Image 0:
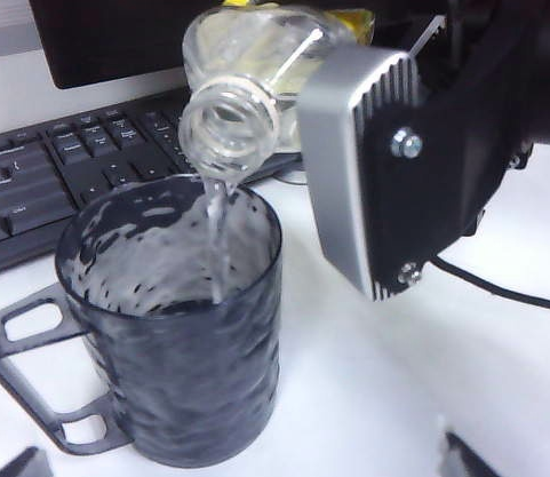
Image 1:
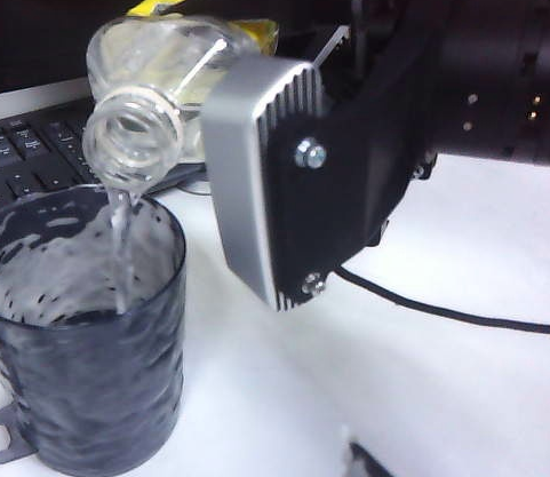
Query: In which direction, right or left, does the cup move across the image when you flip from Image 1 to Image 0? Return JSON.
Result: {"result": "right"}
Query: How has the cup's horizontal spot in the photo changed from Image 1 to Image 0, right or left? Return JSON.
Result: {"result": "right"}
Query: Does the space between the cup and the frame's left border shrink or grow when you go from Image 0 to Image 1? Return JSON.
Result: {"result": "shrink"}
